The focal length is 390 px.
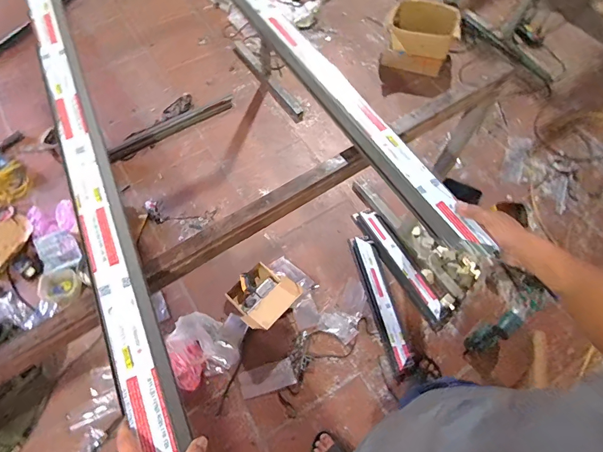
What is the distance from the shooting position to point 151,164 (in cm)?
178.8

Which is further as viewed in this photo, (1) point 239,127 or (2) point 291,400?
(1) point 239,127

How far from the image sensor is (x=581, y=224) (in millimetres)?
1719

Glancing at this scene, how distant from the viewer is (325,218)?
5.506 ft

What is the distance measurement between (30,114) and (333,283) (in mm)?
1719

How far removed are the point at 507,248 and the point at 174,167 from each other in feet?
4.850

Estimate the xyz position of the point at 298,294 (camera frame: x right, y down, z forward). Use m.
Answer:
(-0.012, 0.252, 1.425)

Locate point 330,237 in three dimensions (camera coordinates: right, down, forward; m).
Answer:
(0.122, 0.051, 1.651)

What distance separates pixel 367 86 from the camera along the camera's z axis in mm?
2123

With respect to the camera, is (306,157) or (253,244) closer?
(253,244)

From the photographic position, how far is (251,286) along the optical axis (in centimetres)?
147.8

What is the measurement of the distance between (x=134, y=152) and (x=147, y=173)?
0.128 metres

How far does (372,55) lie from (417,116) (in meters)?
1.493

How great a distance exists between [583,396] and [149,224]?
160.3cm

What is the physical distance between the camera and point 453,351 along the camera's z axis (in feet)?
4.721

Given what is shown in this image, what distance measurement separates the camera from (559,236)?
167.5 cm

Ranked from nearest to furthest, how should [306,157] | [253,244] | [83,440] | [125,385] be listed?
[125,385], [83,440], [253,244], [306,157]

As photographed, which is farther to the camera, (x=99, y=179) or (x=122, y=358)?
(x=99, y=179)

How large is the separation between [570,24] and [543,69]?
16.74 inches

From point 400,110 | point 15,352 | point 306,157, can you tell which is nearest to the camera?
point 15,352

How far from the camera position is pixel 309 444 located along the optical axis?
1.267 metres

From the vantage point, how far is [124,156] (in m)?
1.784

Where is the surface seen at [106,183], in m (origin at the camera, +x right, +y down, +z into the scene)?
(-0.358, -0.078, 0.692)
